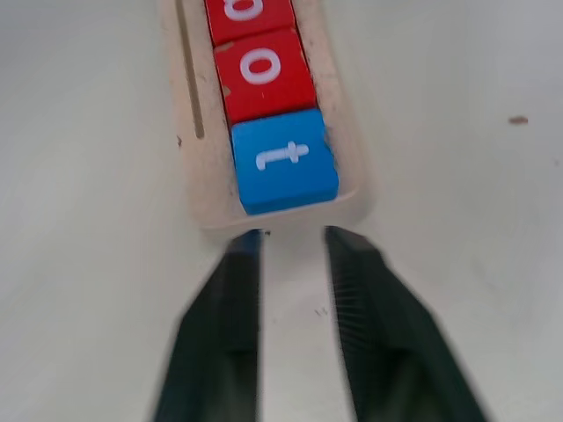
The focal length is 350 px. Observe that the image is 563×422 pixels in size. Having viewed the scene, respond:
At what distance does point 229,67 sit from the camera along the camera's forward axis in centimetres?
12.5

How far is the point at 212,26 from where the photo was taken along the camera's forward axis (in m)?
0.131

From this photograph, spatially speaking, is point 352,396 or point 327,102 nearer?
point 352,396

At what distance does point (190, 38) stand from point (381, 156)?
8.9 cm

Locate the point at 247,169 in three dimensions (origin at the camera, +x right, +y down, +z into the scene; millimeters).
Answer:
(-9, -14, 113)

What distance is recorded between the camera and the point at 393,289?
0.070m

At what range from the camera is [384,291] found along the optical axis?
7.0 cm

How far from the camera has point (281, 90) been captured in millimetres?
121

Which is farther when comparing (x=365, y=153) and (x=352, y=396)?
(x=365, y=153)

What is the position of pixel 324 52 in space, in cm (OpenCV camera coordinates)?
(1.8, -6.1, 13.2)

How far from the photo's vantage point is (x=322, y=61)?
0.429 ft

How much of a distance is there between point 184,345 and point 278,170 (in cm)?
6.4

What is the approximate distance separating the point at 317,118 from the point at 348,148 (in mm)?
16

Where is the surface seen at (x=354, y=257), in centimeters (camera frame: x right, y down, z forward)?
(1.7, 1.0, 7.7)

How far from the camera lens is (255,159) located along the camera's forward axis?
0.114 meters

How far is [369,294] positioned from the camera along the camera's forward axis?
0.229ft

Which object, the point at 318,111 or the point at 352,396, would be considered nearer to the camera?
the point at 352,396

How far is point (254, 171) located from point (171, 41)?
0.071 metres

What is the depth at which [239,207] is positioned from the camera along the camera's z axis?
11.9cm

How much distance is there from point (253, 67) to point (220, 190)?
1.82 inches

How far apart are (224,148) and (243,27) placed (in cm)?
4.7
